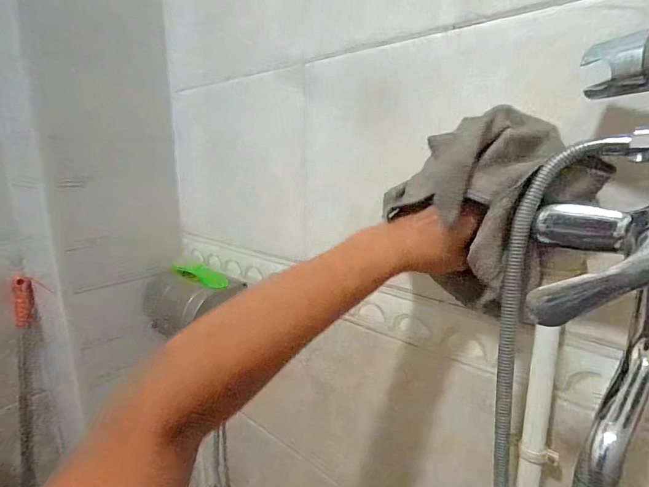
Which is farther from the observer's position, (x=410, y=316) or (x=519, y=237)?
(x=410, y=316)

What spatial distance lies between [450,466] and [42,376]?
929mm

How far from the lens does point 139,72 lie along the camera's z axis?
3.007 ft

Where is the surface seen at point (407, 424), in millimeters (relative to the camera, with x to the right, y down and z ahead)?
(119, 259, 544)

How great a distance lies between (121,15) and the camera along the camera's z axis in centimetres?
84.2

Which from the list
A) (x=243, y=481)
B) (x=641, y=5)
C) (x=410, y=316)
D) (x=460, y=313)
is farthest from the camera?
(x=243, y=481)

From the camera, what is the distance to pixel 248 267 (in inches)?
29.51

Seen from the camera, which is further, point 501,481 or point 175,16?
point 175,16

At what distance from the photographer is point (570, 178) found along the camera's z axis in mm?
309

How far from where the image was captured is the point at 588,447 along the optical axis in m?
0.257

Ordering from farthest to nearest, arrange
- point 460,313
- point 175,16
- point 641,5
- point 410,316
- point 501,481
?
1. point 175,16
2. point 410,316
3. point 460,313
4. point 501,481
5. point 641,5

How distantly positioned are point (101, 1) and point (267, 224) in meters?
0.598

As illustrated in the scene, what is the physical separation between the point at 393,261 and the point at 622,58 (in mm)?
219

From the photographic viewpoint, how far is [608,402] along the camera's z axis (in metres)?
0.269

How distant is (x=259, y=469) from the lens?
2.954 feet

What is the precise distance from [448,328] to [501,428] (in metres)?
0.125

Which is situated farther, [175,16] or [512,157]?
[175,16]

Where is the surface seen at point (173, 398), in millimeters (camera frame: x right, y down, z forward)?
(-104, 107, 261)

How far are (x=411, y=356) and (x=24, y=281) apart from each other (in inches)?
33.00

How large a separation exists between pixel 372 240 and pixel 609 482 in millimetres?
235

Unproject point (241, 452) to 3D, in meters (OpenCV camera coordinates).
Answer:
(-0.201, 0.503, 0.915)

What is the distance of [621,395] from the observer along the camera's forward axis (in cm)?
26.7

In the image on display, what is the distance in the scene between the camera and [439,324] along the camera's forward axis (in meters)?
0.468
